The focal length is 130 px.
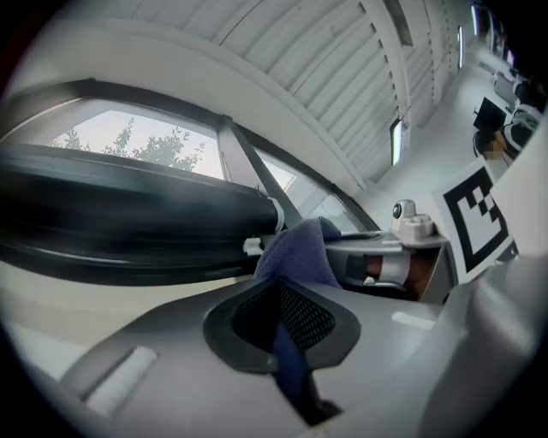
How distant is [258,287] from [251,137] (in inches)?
38.44

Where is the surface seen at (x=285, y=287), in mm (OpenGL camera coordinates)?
(6, -55, -92)

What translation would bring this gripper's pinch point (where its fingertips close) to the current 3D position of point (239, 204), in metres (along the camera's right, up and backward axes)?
(-0.047, 0.065, -0.017)

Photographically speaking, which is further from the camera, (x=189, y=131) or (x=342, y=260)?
(x=189, y=131)

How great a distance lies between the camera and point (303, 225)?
0.105 metres

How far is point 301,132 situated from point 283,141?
7.21 inches

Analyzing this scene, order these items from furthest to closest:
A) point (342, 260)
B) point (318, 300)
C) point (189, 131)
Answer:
point (189, 131) → point (342, 260) → point (318, 300)

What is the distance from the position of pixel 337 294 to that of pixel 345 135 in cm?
204.9

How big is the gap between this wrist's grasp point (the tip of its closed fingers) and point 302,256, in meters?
0.024

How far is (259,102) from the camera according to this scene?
2.258 ft

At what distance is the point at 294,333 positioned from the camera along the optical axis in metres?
0.080

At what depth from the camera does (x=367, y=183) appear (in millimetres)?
2648

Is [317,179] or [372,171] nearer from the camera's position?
[317,179]

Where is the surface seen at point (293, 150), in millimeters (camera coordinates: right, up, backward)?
(142, 595, -1094)

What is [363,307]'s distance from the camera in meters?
0.052

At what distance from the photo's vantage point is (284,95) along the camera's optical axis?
71.3cm

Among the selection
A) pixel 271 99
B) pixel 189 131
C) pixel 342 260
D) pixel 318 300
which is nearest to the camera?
pixel 318 300

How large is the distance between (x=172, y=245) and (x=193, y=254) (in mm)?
19

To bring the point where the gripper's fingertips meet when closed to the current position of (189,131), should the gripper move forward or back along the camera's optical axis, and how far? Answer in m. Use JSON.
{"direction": "forward", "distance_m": 0.446}

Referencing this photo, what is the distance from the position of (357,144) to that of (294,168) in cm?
141.3

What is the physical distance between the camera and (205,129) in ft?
2.072

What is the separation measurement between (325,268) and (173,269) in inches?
4.87

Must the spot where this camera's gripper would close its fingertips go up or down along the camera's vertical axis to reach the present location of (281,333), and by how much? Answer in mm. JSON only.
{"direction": "down", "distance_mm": 50}

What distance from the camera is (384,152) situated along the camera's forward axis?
83.61 inches

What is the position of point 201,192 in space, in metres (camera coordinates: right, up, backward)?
(-0.067, 0.020, -0.104)

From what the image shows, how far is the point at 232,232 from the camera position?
0.122 metres

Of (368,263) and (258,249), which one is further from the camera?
(258,249)
